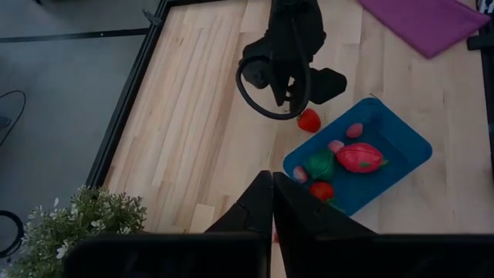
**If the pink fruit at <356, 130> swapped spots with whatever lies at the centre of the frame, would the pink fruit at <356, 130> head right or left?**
left

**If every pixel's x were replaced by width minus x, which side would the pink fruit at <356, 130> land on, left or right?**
left

